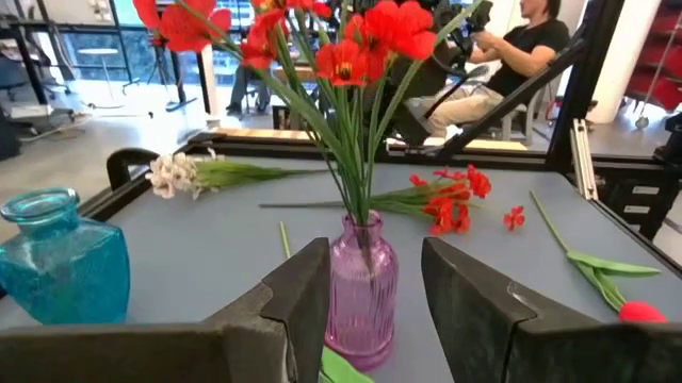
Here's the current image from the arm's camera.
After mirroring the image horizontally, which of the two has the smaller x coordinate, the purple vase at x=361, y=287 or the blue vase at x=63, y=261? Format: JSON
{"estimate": "the purple vase"}
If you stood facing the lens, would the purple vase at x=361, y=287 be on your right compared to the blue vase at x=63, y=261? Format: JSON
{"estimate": "no"}
